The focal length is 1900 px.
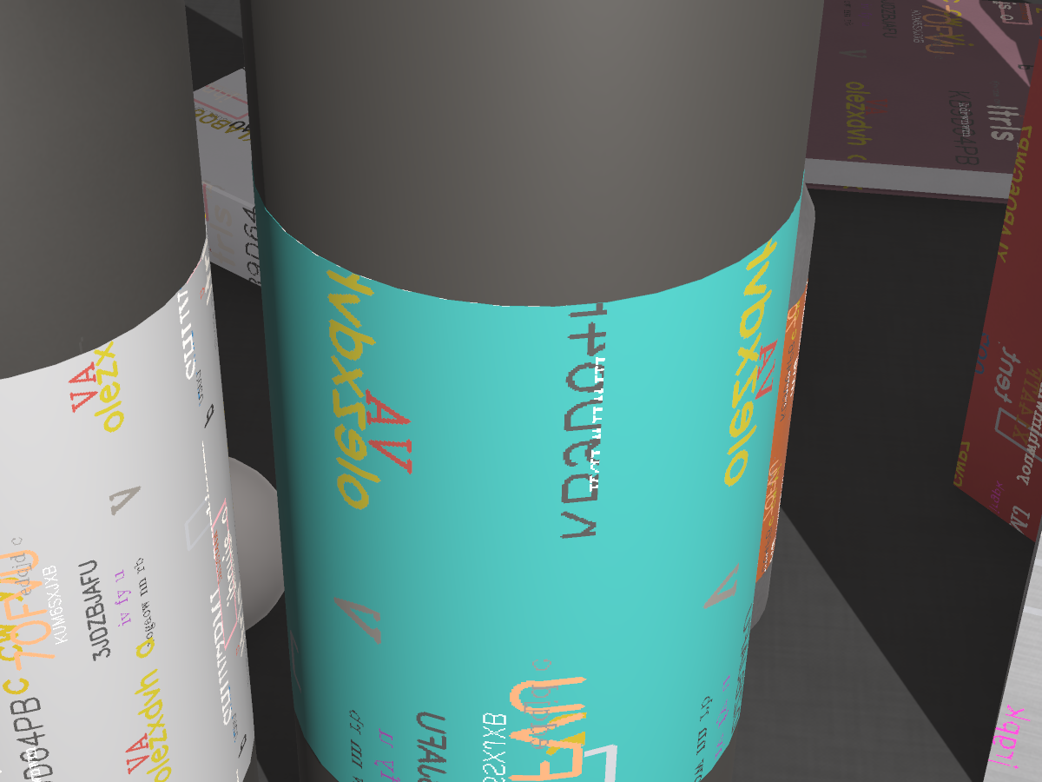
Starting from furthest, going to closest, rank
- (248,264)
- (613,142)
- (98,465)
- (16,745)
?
(248,264)
(16,745)
(98,465)
(613,142)

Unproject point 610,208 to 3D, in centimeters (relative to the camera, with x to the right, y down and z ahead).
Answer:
(1.2, -2.5, 26.2)

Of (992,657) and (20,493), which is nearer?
(20,493)

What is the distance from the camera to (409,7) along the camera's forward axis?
246 mm

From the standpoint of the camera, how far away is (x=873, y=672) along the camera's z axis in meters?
0.431

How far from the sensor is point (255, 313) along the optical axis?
0.544m

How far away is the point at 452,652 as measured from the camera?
0.312m

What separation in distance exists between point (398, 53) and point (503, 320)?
0.139ft

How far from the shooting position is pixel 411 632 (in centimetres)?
31.3

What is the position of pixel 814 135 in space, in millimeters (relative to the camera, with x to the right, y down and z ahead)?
(94, -82, 610)

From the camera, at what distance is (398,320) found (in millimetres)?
276

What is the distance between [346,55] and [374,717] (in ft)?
0.413

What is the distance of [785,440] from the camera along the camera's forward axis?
41.7cm

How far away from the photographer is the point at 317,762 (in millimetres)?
356

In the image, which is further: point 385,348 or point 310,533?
point 310,533

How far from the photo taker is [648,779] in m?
0.337

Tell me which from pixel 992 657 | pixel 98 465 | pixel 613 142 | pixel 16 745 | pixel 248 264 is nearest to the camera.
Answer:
pixel 613 142

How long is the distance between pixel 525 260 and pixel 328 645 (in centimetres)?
9.6

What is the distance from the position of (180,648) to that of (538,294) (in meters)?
0.091

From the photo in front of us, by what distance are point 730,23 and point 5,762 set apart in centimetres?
16.2

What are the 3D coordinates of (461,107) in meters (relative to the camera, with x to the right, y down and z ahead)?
(-0.008, -0.038, 0.253)

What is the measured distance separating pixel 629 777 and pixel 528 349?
3.80 inches
